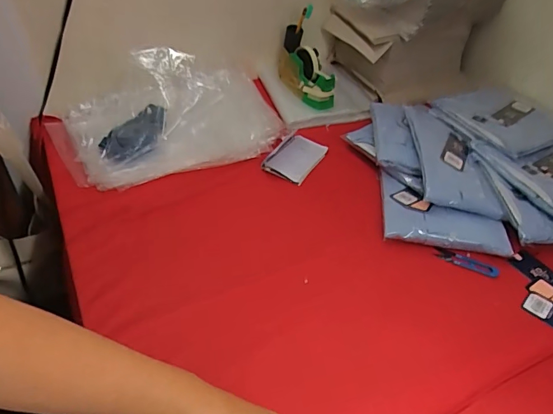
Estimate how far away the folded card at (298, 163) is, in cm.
87.8
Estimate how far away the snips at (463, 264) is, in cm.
70.7
